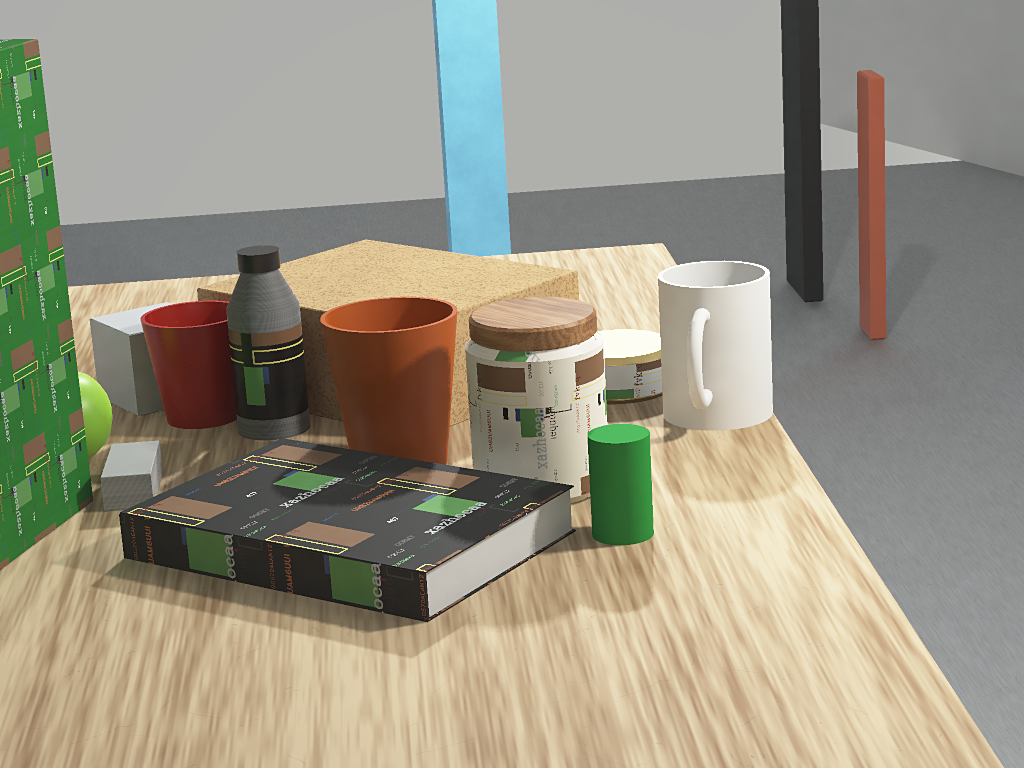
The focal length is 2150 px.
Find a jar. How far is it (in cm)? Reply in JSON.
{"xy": [535, 389], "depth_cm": 133.5}
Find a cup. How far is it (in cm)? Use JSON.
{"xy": [394, 374], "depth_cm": 140.0}
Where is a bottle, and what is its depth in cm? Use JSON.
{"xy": [266, 349], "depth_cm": 150.9}
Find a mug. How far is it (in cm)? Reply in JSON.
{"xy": [715, 345], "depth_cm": 147.4}
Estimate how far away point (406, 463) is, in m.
1.37
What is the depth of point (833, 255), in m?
5.12
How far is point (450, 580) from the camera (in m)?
1.21
